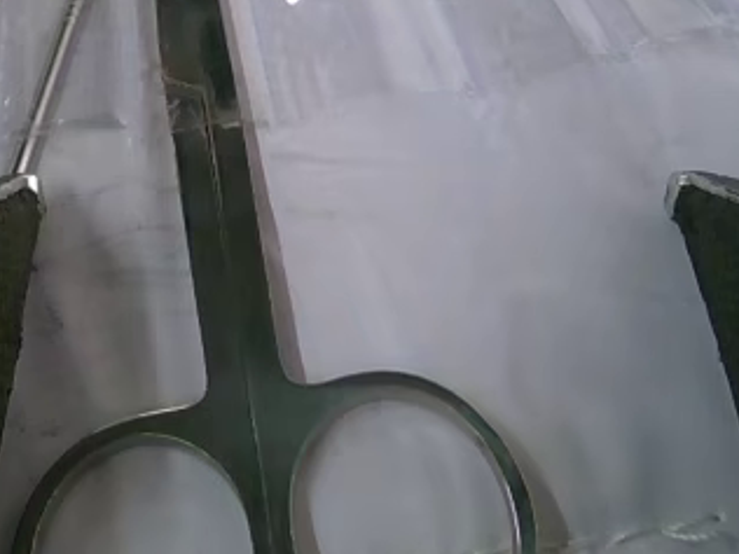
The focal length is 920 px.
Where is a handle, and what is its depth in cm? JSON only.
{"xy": [323, 403], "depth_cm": 8.9}
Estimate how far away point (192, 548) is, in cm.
8.0
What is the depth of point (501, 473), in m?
0.084
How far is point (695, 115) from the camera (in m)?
0.108
